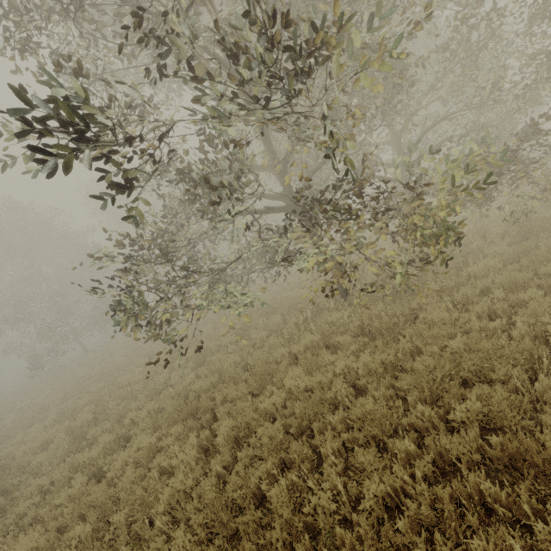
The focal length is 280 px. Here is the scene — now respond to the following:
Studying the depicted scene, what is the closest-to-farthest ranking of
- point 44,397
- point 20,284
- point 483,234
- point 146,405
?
1. point 146,405
2. point 483,234
3. point 44,397
4. point 20,284

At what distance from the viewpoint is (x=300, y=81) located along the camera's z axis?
3.31 m

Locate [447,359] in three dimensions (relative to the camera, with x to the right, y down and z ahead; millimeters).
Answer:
(2952, 1443, 4734)

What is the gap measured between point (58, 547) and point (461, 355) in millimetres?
8385

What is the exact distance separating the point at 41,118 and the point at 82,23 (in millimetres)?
6574

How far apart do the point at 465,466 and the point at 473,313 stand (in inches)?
140

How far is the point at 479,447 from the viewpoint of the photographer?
12.0ft

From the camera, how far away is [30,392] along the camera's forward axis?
22844 millimetres

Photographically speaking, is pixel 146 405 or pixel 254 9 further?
pixel 146 405

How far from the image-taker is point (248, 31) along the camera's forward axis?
315 centimetres

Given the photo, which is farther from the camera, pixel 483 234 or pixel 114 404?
pixel 114 404

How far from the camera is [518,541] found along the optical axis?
2.53 m

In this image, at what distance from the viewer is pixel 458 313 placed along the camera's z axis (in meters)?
6.38

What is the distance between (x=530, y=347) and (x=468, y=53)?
9.17 meters

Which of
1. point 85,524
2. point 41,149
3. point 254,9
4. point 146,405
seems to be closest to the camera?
point 41,149

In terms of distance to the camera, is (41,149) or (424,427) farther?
(424,427)

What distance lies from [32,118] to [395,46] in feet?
11.7

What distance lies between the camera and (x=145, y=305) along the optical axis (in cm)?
661

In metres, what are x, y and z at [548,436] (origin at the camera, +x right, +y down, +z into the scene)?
(2.91, 1.71, 2.93)

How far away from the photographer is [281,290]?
56.3ft

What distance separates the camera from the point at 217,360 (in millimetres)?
10258

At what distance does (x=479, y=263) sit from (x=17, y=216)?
3400cm
